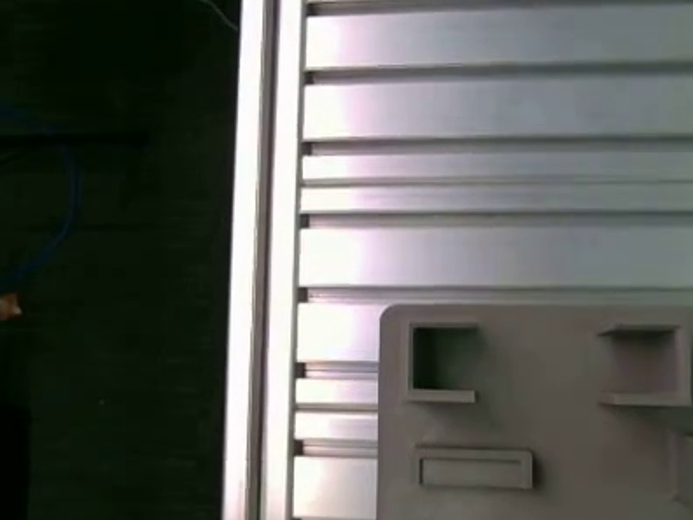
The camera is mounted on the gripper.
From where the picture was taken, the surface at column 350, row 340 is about 36.1 centimeters away.
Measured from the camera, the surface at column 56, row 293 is 134.9 centimeters away.
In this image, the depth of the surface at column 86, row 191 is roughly 136.7 centimeters.
